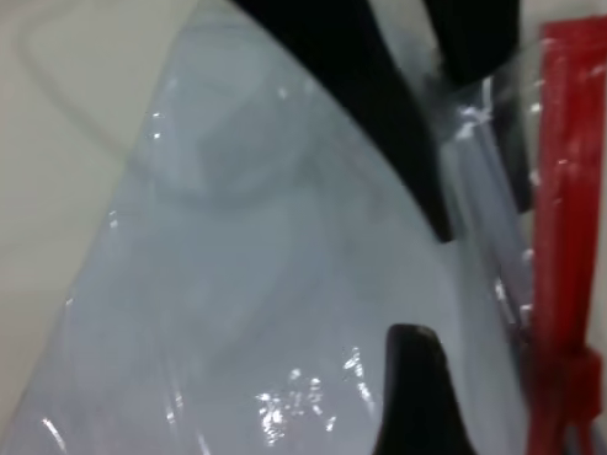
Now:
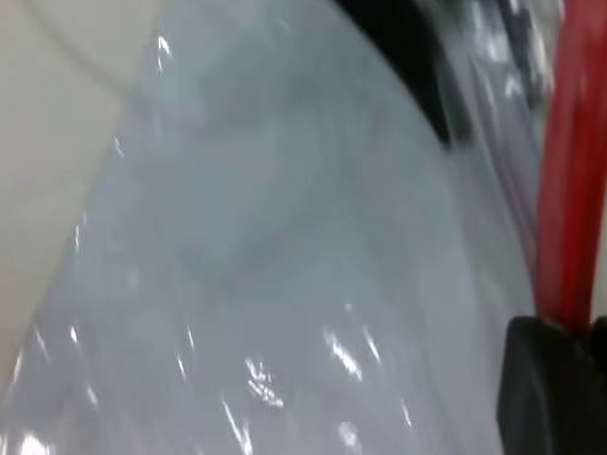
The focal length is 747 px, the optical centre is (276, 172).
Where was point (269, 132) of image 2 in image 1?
[267, 202]
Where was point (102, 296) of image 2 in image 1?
[96, 368]
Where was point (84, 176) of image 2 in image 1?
[80, 244]
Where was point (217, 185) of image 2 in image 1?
[215, 254]
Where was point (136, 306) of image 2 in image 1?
[130, 379]
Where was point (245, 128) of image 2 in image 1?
[244, 198]
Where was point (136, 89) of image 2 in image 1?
[134, 156]
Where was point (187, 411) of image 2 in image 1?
out of view
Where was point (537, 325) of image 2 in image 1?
on the gripper
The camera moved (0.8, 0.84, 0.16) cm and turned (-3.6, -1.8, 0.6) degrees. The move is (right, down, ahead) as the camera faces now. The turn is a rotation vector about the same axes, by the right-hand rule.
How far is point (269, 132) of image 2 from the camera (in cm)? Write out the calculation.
In image 1: (267, 202)
Lens distortion: small
Corrected for the turn = (267, 202) rotated by (3.6, 1.8, -0.6) degrees = (291, 155)
Parallax in y = 155 - 132 = 23 px
Pixels from centre = 155 - 172 = -17 px
Depth = (focal length * move down - pixels from centre * move ahead) / parallax = (747 * 0.84 - (-17) * 0.16) / 23 = (627.48 - (-2.72)) / 23 = 630.2 / 23 = 27.4 cm
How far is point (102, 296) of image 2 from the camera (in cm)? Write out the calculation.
In image 1: (96, 368)
Lens distortion: small
Corrected for the turn = (96, 368) rotated by (3.6, 1.8, -0.6) degrees = (125, 319)
Parallax in x = 125 - 102 = 23 px
Pixels from centre = 125 - 276 = -151 px
Depth = (focal length * move right - pixels from centre * move ahead) / parallax = (747 * 0.8 - (-151) * 0.16) / 23 = (597.6 - (-24.16)) / 23 = 621.76 / 23 = 27.0 cm
